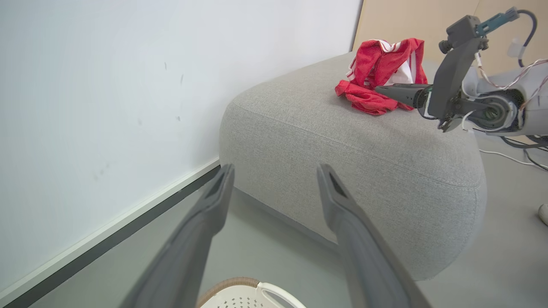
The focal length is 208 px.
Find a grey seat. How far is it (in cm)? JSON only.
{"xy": [343, 146], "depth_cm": 36.5}
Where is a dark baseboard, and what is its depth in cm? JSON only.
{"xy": [127, 226], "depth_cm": 49.8}
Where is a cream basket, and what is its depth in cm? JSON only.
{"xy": [249, 295], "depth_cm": 33.8}
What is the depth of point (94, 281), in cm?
41.7
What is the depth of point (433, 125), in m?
0.38
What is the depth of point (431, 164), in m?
0.32
